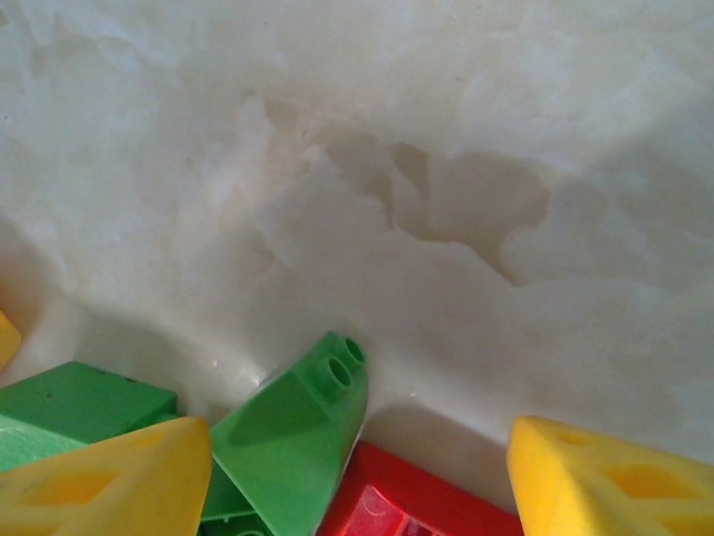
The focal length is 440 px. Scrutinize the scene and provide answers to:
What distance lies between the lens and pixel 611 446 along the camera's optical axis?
7.6 centimetres

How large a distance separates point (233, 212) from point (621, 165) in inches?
3.87

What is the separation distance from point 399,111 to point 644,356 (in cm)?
8.4

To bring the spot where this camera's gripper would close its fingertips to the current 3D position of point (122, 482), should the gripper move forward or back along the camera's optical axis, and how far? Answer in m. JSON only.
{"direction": "back", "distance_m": 0.029}

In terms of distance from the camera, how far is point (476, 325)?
0.11 metres

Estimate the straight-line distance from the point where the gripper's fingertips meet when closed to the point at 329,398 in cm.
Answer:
1.1

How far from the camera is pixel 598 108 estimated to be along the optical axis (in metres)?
0.10

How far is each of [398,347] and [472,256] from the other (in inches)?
1.21

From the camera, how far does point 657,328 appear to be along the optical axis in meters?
0.10

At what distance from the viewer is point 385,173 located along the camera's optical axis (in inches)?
4.41

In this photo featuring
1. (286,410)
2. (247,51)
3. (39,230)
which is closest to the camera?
(286,410)

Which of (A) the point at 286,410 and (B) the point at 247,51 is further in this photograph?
(B) the point at 247,51

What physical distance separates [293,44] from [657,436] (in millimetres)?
134

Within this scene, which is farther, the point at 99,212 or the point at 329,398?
the point at 99,212

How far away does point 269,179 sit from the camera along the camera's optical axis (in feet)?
0.39

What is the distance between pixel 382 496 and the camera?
0.333 ft

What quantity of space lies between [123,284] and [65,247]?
0.075 feet

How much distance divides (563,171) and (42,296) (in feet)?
0.51

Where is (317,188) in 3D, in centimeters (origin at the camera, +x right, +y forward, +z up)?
(-1.1, 11.6, 2.2)

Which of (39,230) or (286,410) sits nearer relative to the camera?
(286,410)

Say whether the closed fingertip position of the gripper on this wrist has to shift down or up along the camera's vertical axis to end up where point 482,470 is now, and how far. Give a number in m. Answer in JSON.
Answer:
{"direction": "down", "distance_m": 0.018}

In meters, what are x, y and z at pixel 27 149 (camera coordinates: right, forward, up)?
(-0.101, 0.133, 0.038)

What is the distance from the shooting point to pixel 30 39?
5.03 inches

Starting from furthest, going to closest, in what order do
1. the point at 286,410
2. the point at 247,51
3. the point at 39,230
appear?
the point at 39,230 > the point at 247,51 > the point at 286,410

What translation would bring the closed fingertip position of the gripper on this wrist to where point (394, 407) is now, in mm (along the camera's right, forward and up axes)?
(9, 26, -1)

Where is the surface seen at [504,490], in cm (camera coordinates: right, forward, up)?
(3.9, 11.6, -5.8)

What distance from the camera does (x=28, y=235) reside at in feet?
0.45
